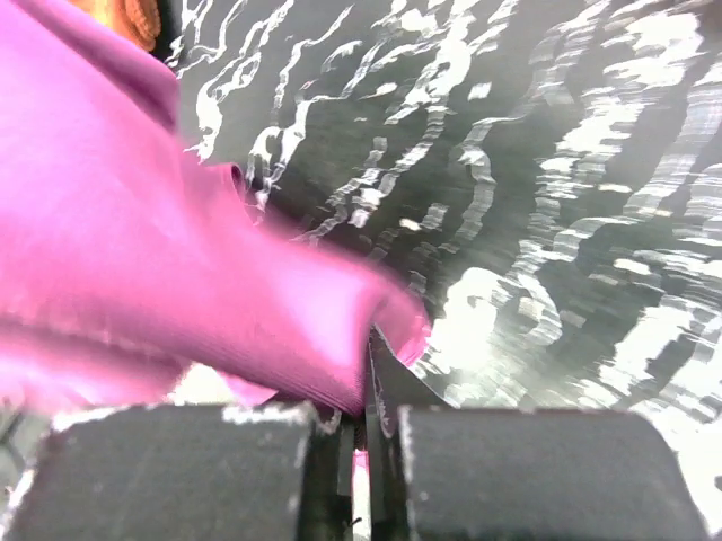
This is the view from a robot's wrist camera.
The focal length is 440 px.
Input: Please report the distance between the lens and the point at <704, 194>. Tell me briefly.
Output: 26.1cm from the camera.
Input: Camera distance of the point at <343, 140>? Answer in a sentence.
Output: It's about 28.8cm away.
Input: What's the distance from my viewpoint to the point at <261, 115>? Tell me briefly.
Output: 29.6cm.
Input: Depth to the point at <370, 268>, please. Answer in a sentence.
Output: The camera is 28.3cm from the point at <370, 268>.
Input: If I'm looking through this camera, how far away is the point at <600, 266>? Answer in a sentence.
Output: The camera is 26.7cm from the point at <600, 266>.
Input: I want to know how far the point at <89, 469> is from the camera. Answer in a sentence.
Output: It's 3.1cm away.
